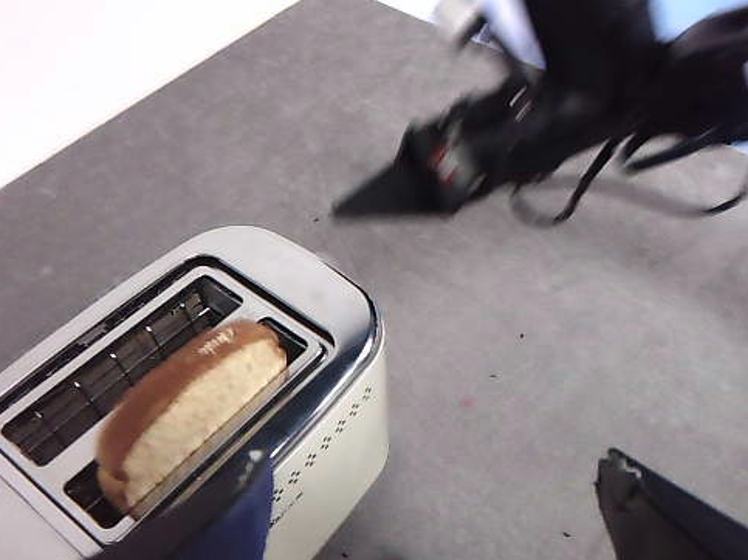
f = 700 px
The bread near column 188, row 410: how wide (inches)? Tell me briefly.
The width across the bread near column 188, row 410 works out to 1.8 inches.
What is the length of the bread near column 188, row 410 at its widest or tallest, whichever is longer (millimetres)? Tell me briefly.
At its longest, the bread near column 188, row 410 measures roughly 111 millimetres.
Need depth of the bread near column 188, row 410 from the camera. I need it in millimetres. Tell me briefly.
Looking through the camera, the bread near column 188, row 410 is about 346 millimetres away.
